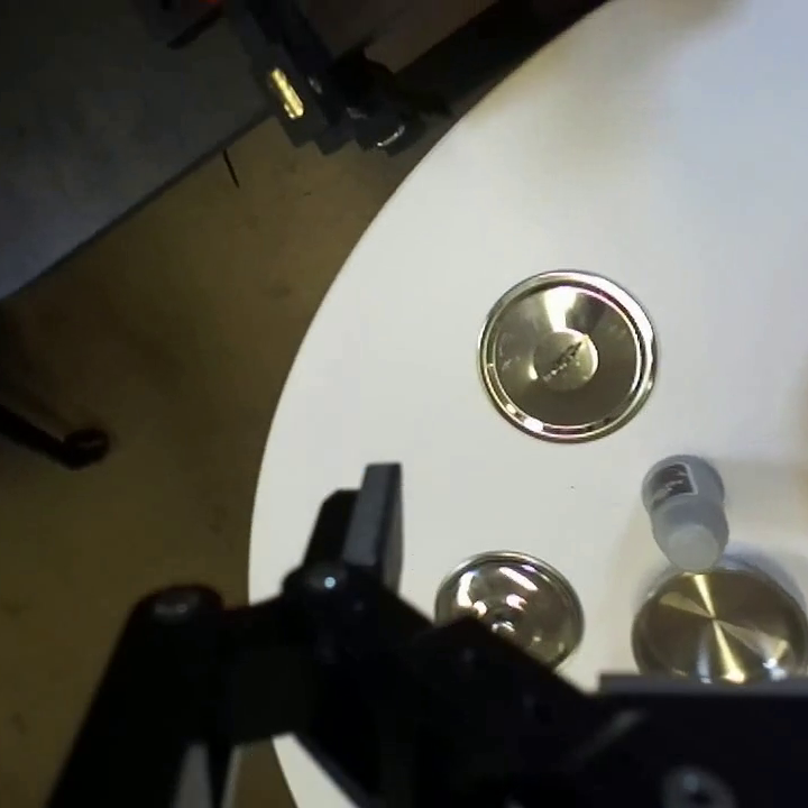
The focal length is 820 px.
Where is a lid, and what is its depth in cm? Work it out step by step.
Location: (565, 343)
Opposite edges: (479, 356), (654, 356)
Apparent span = 654 - 479 = 175 px
Real span: about 9.9 cm
Distance = focal length * real span / apparent span = 820 * 9.9 / 175 = 46.4 cm
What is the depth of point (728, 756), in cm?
8.6
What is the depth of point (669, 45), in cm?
40.8
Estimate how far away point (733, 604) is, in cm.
46.0
